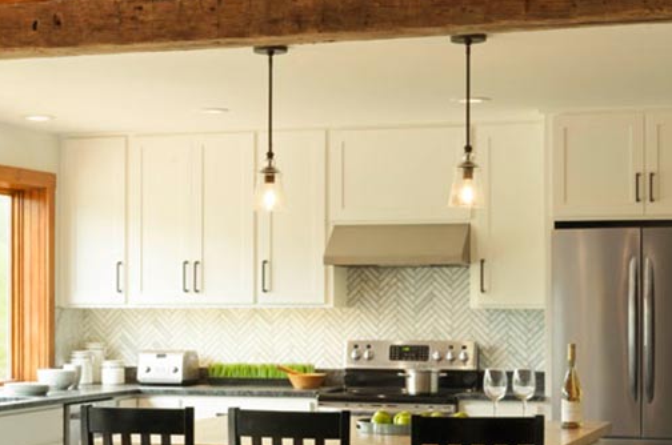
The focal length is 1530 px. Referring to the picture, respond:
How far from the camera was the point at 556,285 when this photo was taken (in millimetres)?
7718

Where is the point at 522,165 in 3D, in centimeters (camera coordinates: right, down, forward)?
(97, -29, 817)

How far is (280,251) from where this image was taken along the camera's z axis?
8554mm

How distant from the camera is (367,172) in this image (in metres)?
8.41

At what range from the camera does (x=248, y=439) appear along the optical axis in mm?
5268

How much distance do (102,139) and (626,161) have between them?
9.75 feet

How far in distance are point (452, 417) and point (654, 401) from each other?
125 inches

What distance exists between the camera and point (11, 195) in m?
8.61

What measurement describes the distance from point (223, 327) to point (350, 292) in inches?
31.0

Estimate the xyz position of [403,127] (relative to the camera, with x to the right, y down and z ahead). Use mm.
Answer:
(360, -513, 8377)

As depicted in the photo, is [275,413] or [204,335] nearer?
[275,413]

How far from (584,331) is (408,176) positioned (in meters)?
1.34

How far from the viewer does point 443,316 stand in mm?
8589

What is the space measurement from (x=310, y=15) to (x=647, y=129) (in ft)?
10.0

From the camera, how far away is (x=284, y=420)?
185 inches

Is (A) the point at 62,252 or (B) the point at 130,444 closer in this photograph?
(B) the point at 130,444

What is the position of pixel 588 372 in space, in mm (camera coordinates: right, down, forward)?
(1240, 741, 7635)

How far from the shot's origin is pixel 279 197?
21.4ft

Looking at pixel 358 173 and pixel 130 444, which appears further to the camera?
pixel 358 173

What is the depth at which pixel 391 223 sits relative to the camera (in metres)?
8.37

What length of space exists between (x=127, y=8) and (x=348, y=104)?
2378 millimetres
